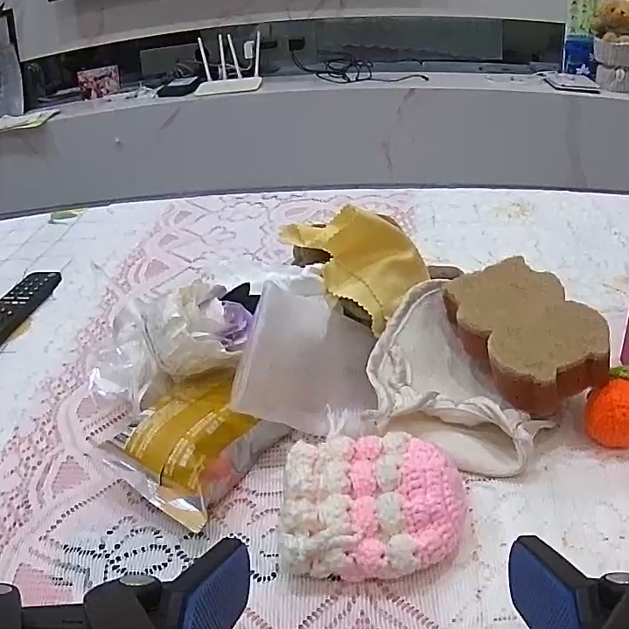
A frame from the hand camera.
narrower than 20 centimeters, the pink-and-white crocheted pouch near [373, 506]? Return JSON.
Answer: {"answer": true}
